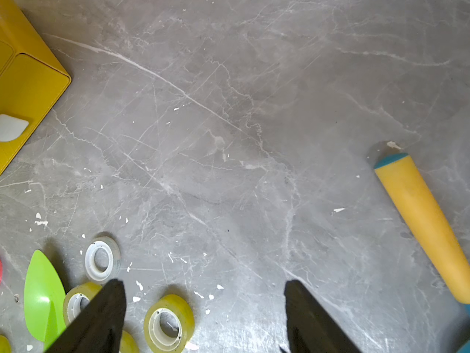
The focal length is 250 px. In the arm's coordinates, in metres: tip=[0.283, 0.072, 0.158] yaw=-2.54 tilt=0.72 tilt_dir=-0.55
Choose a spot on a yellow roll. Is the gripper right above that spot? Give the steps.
Yellow roll: pixel (166, 346)
Going straight down, the gripper lands at: (256, 237)
Error right in the image ≈ -0.087 m
Error up in the image ≈ -0.097 m
Image right, in the arm's axes = (cos(yaw), sin(yaw)) = (cos(-2.54), sin(-2.54)) = (-0.824, -0.566)
Image up, in the arm's axes = (-sin(yaw), cos(yaw)) = (0.566, -0.824)
Move = error right × image right + error up × image up = -0.087 × (-0.824, -0.566) + (-0.097) × (0.566, -0.824) = (0.017, 0.129) m
Target = tip + move = (0.283, 0.072) + (0.017, 0.129) = (0.300, 0.201) m
Length of the move = √(0.017² + 0.129²) = 0.130 m
Lined up (within 0.02 m)? 0.130 ≥ 0.02, so no
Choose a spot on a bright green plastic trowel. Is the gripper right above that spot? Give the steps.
Bright green plastic trowel: pixel (45, 293)
Going straight down, the gripper lands at: (256, 237)
Error right in the image ≈ -0.259 m
Error up in the image ≈ -0.075 m
Image right, in the arm's axes = (cos(yaw), sin(yaw)) = (cos(-2.54), sin(-2.54)) = (-0.824, -0.566)
Image up, in the arm's axes = (-sin(yaw), cos(yaw)) = (0.566, -0.824)
Move = error right × image right + error up × image up = -0.259 × (-0.824, -0.566) + (-0.075) × (0.566, -0.824) = (0.171, 0.208) m
Target = tip + move = (0.283, 0.072) + (0.171, 0.208) = (0.454, 0.280) m
Length of the move = √(0.171² + 0.208²) = 0.269 m
Lined up (within 0.02 m)? 0.269 ≥ 0.02, so no
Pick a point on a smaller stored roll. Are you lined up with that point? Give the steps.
Smaller stored roll: pixel (84, 292)
Going straight down, the gripper lands at: (256, 237)
Error right in the image ≈ -0.186 m
Error up in the image ≈ -0.061 m
Image right, in the arm's axes = (cos(yaw), sin(yaw)) = (cos(-2.54), sin(-2.54)) = (-0.824, -0.566)
Image up, in the arm's axes = (-sin(yaw), cos(yaw)) = (0.566, -0.824)
Move = error right × image right + error up × image up = -0.186 × (-0.824, -0.566) + (-0.061) × (0.566, -0.824) = (0.119, 0.156) m
Target = tip + move = (0.283, 0.072) + (0.119, 0.156) = (0.402, 0.228) m
Length of the move = √(0.119² + 0.156²) = 0.196 m
Lined up (within 0.02 m)? 0.196 ≥ 0.02, so no
